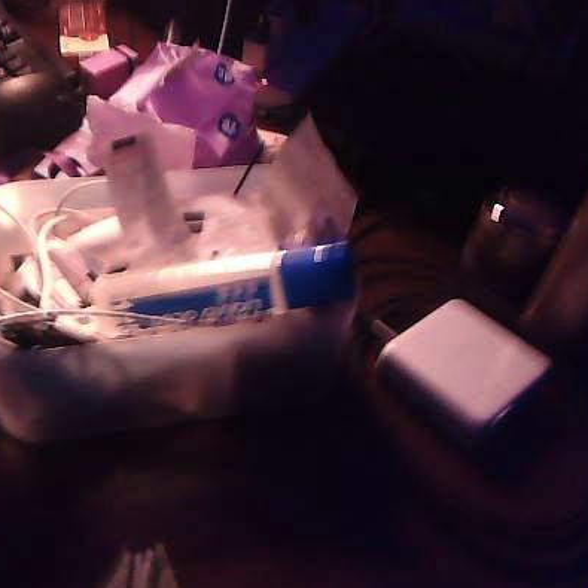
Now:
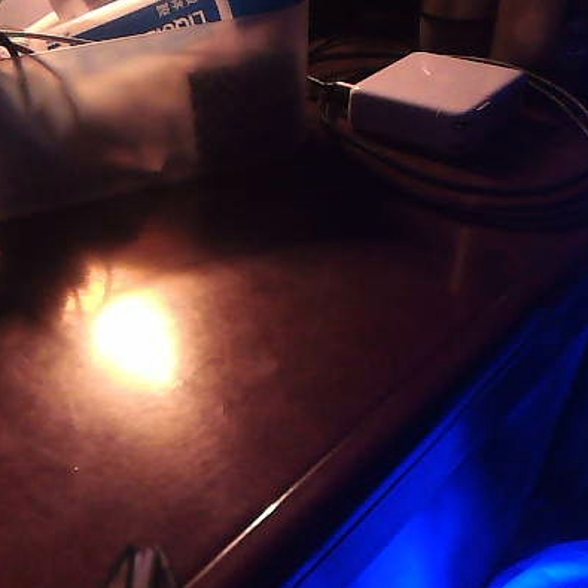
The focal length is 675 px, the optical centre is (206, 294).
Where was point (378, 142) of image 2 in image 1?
[401, 403]
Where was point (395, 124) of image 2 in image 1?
[419, 396]
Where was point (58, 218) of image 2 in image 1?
[96, 449]
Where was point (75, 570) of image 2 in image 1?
out of view
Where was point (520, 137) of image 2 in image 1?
[531, 430]
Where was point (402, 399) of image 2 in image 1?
out of view
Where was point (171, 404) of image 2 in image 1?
out of view
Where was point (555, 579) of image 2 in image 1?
out of view
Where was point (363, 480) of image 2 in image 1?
out of view
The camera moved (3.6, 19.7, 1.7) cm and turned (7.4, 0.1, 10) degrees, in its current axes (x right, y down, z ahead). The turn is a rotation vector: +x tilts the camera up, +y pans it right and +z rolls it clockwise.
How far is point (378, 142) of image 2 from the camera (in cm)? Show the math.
Match in image 1: (401, 403)
Lens distortion: small
Corrected for the turn = (401, 403) rotated by (-7.4, -0.1, -10) degrees = (429, 457)
Disparity in y = 457 − 142 = 315 px
Pixels from centre = 457 − 294 = 163 px
Depth = (focal length × move down − pixels from centre × move ahead) ÷ disparity = (675 × 19.7 − 163 × 1.7) ÷ 315 = (13297.5 − 277.1) ÷ 315 = 13020.4 ÷ 315 = 41.3 cm
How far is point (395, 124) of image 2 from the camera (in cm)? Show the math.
Match in image 1: (419, 396)
Lens distortion: small
Corrected for the turn = (419, 396) rotated by (-7.4, -0.1, -10) degrees = (445, 447)
Disparity in y = 447 − 124 = 323 px
Pixels from centre = 447 − 294 = 153 px
Depth = (focal length × move down − pixels from centre × move ahead) ÷ disparity = (675 × 19.7 − 153 × 1.7) ÷ 323 = (13297.5 − 260.1) ÷ 323 = 13037.4 ÷ 323 = 40.4 cm
